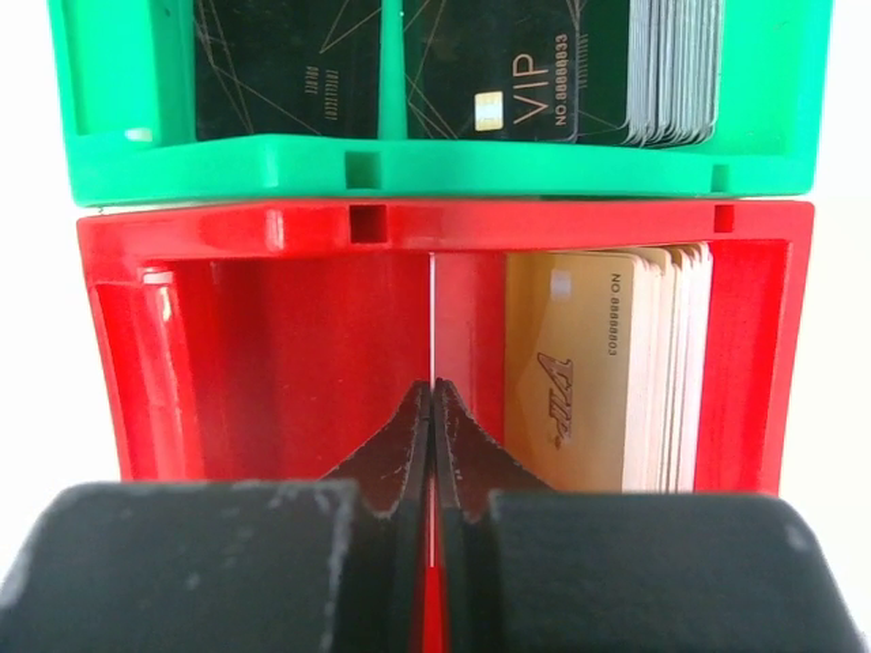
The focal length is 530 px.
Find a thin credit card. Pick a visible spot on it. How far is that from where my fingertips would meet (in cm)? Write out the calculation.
Where the fingertips would meet: at (432, 396), depth ≈ 14.9 cm
Thin credit card: at (491, 64), depth ≈ 15.5 cm
Forward = object depth - fingertip depth = 15.5 - 14.9 = 0.6 cm
Right of the fingertips ≈ 1.8 cm
Down from the fingertips ≈ -9.6 cm
Distance = sqrt(forward^2 + right^2 + down^2) = sqrt(0.6^2 + 1.8^2 + (-9.6)^2) = 9.8 cm
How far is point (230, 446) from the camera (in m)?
0.163
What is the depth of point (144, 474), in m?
0.128
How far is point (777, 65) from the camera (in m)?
0.135
